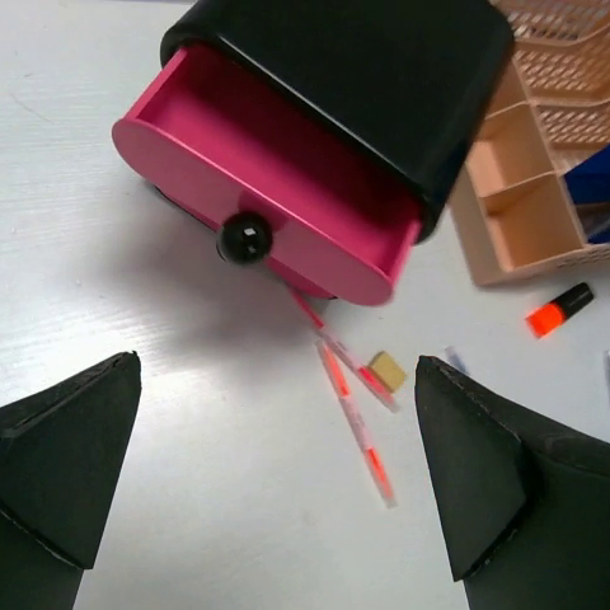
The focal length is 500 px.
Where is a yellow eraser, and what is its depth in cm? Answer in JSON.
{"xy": [383, 365], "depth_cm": 44.4}
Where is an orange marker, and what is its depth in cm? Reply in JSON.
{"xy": [334, 371], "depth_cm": 43.2}
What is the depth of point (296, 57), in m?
0.279
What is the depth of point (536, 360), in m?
0.524
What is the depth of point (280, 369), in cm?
42.0
